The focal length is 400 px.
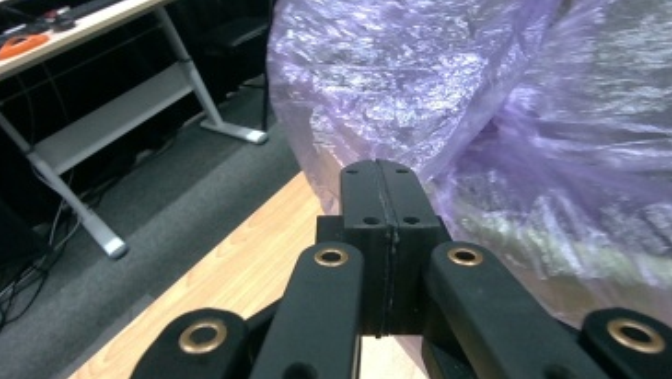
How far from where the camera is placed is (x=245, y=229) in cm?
44.7

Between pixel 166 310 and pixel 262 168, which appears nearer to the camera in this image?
pixel 166 310

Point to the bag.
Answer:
(505, 80)

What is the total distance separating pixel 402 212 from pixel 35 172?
6.164ft

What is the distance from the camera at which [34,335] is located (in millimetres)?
1325

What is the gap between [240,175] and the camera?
174.0 cm

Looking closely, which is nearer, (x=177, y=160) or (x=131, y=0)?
(x=131, y=0)

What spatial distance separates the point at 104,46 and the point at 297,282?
2.065 metres

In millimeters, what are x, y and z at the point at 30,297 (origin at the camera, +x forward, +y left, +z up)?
(1473, 1122, -396)

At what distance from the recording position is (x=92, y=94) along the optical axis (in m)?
1.772

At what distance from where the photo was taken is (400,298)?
88 millimetres

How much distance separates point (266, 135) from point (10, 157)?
980 millimetres

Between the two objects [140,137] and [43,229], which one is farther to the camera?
[140,137]

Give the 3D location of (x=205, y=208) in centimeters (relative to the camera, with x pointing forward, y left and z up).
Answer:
(162.1, 52.7, -7.8)

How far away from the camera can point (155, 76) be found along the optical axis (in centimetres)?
185.9

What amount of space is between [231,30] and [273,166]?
0.730 m

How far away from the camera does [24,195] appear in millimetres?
1584

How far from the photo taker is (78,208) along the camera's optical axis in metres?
1.654
